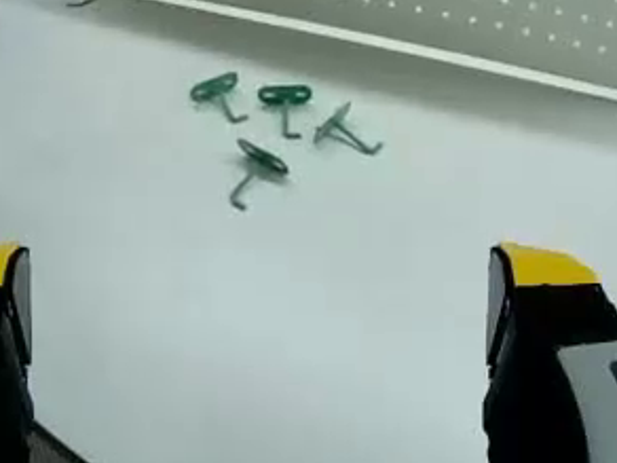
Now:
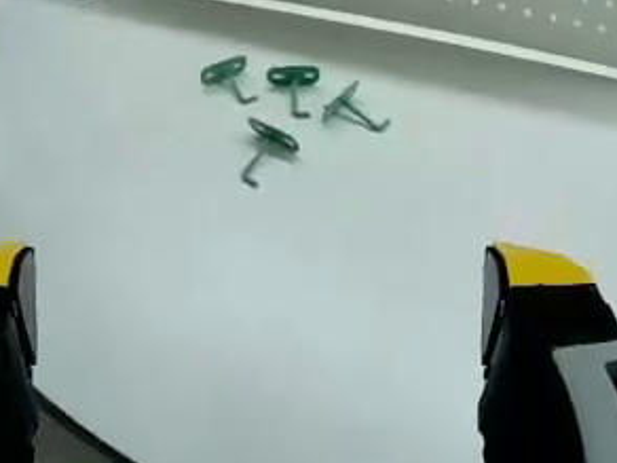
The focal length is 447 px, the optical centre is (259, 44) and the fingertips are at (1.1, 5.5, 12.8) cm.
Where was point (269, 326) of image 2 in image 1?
[258, 349]
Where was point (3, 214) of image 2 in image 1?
out of view
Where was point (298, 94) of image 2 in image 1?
[290, 113]
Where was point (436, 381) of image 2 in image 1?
[433, 397]
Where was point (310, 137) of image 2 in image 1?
[301, 159]
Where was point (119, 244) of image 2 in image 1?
[108, 259]
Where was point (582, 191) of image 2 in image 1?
[577, 216]
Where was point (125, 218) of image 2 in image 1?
[114, 235]
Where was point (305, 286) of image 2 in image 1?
[294, 310]
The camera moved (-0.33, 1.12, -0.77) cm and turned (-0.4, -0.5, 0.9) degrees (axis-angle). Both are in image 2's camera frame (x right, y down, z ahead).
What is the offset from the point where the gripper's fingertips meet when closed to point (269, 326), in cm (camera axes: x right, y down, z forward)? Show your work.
Same point in image 1: (258, 349)
Lens distortion: too large to triangulate
Depth ≈ 20.6 cm
Right of the camera ≈ 0.5 cm
Down from the camera ≈ 15.2 cm
Offset = (right, down, depth) − fingertips = (0.5, 15.2, 20.6) − (1.1, 5.5, 12.8) = (-0.6, 9.7, 7.8) cm
If I closed now, would that point be between the fingertips? no
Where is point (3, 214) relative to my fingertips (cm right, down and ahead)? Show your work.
Same point in image 1: out of view, so can't triangulate
Depth ≈ 27.8 cm
Right of the camera ≈ -19.3 cm
Down from the camera ≈ 12.8 cm
Offset = (right, down, depth) − fingertips = (-19.3, 12.8, 27.8) − (1.1, 5.5, 12.8) = (-20.4, 7.3, 15.0) cm
If I closed now, would that point be between the fingertips? no
